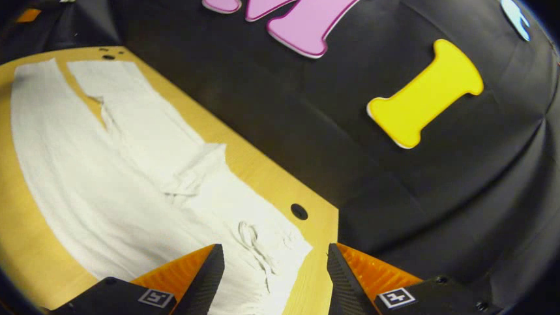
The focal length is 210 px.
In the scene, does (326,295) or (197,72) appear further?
(197,72)

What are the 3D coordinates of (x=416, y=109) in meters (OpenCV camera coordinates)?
(0.291, -0.115, 0.367)

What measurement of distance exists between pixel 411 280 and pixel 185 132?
1.719 feet

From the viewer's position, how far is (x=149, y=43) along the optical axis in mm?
498

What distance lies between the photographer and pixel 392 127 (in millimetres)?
409

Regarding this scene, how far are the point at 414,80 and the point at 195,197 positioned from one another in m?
0.51

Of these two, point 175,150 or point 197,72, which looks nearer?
point 175,150

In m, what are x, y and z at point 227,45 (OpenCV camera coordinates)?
(-0.126, -0.309, 0.433)

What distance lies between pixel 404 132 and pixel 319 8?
352mm

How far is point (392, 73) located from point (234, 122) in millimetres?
417

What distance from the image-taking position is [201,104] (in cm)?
56.4

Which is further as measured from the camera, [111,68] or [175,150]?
[111,68]

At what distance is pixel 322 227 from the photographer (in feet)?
1.66

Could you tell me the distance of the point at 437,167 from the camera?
41.1 centimetres

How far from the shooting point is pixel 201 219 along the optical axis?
335 millimetres

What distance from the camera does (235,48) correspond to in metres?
0.43

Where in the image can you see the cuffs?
(72, 69)

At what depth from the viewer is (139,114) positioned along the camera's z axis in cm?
43.1
